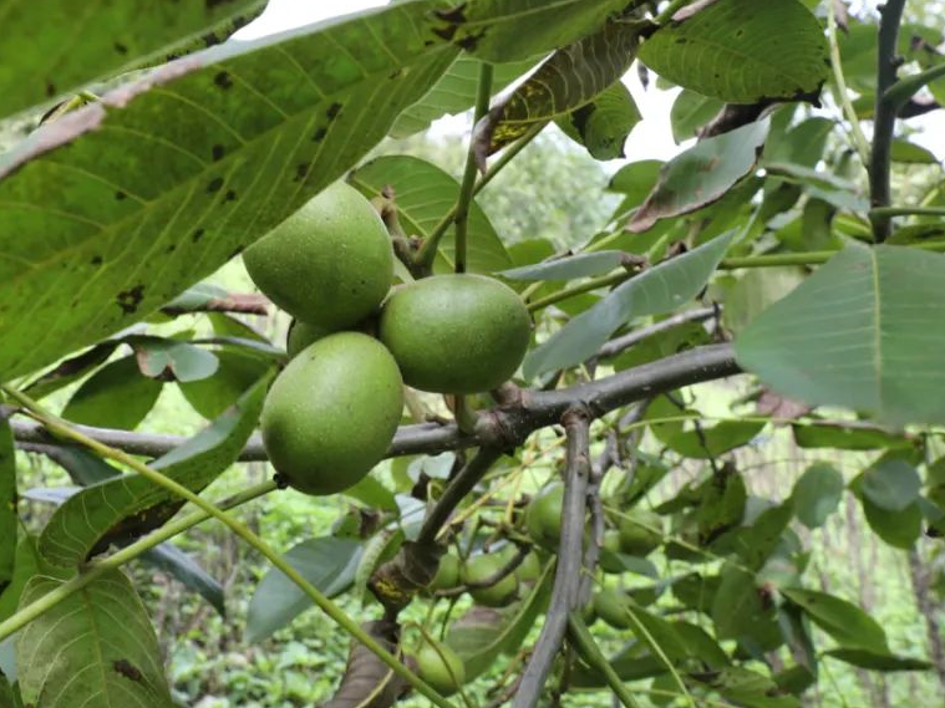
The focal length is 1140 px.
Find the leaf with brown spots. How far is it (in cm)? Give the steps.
Location: (743, 47)
Edges: (643, 47), (828, 49)
Span in the image = √((828 - 643)² + (49 - 47)²) = 185 px
Physical span ≈ 6.1 cm
Depth = focal length · physical span / span in the image = 1140 · 6.1 / 185 = 37.6 cm
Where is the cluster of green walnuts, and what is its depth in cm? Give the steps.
Location: (367, 339)
Edges: (309, 492), (390, 234)
Span in the image = √((390 - 309)² + (492 - 234)²) = 270 px
Physical span ≈ 8.4 cm
Depth = focal length · physical span / span in the image = 1140 · 8.4 / 270 = 35.5 cm
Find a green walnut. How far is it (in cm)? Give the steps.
Location: (333, 413)
Edges: (293, 487), (374, 339)
Span in the image = √((374 - 293)² + (487 - 339)²) = 169 px
Physical span ≈ 5.0 cm
Depth = focal length · physical span / span in the image = 1140 · 5.0 / 169 = 33.7 cm
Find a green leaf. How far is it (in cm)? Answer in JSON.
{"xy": [162, 182], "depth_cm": 24.7}
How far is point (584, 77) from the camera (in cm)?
33.7
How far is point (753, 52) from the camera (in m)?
0.376
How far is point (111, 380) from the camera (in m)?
0.523
